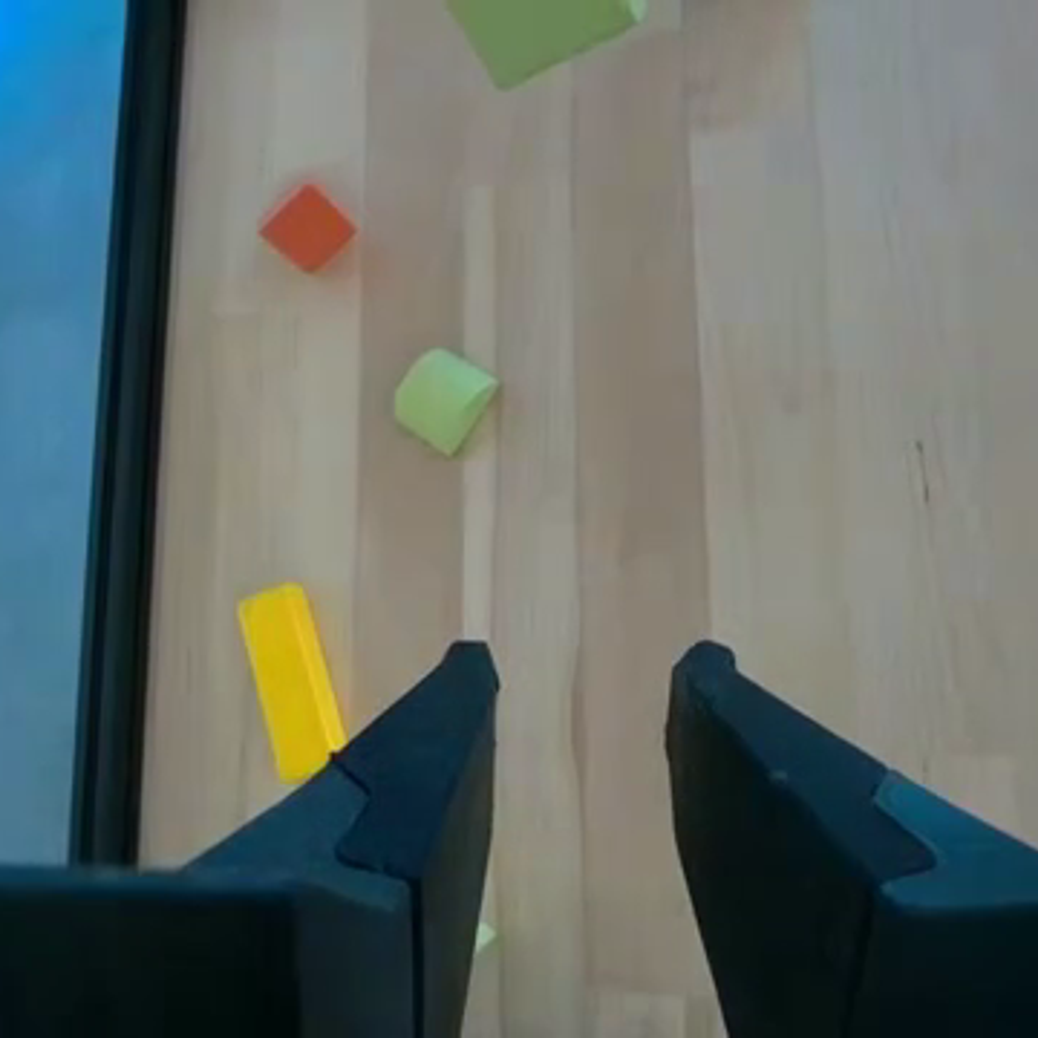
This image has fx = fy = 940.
**Question:** In the camera's view, which way would the yellow block at (272, 615) need to slide to line up with the light green block at (445, 390): right or left?
**Answer:** Right.

**Question:** If this photo were mirrored horizontally, which would appear on the left, the yellow block at (272, 615) or the light green block at (445, 390)?
**Answer:** The light green block.

**Question:** In a NumPy image array indexed as img[row, col] with row 0 at the top, is the row index of the yellow block at (272, 615) larger than that of the light green block at (445, 390)?
**Answer:** Yes.

**Question:** Reading the picture as a north-up map, is the yellow block at (272, 615) further south than the light green block at (445, 390)?
**Answer:** Yes.

